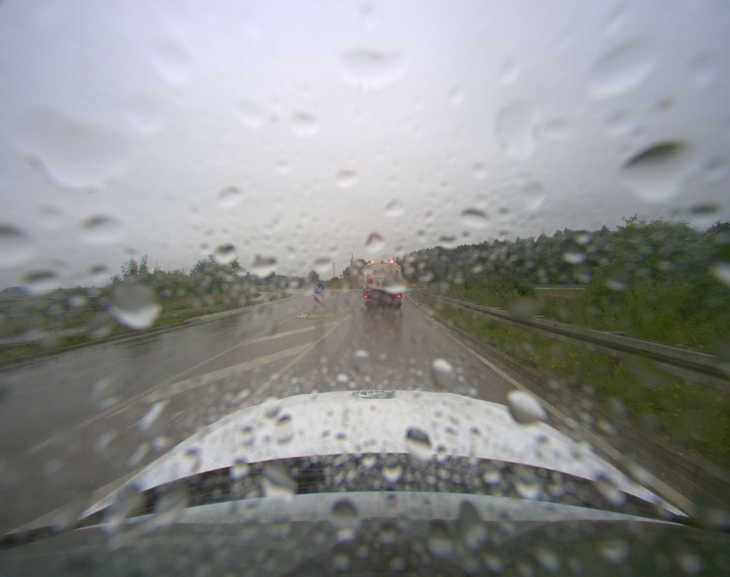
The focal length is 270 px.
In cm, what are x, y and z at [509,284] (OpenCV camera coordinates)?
(1783, -33, 3500)

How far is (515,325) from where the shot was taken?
6.02 m

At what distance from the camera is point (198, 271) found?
49.5 meters

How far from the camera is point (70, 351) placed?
290 inches

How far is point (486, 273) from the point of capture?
42093 millimetres

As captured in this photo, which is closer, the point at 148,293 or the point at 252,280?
the point at 148,293

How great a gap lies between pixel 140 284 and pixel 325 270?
13.9 meters

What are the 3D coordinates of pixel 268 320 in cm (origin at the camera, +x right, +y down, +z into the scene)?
(-488, 159, 1317)

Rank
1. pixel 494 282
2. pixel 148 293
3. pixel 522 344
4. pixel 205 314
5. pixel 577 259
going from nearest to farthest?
pixel 522 344, pixel 205 314, pixel 148 293, pixel 494 282, pixel 577 259

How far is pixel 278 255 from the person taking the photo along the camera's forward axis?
1347cm

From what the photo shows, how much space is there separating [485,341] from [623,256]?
251 inches

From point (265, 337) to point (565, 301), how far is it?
15802mm

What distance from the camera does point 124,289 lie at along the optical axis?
64.4ft

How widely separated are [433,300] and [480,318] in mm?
10143

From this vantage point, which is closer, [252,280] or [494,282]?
[494,282]

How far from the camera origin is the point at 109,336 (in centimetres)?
889

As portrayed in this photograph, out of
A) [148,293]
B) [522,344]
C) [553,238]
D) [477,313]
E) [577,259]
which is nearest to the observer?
[522,344]

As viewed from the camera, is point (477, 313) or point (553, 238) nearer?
point (477, 313)

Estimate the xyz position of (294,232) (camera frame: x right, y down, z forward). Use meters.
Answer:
(-3.75, -2.64, 13.54)

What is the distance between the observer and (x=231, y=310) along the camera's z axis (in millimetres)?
17483

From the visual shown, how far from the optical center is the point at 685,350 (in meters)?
5.37

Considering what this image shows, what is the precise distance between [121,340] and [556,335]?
12.0 m

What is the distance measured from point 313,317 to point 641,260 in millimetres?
12877
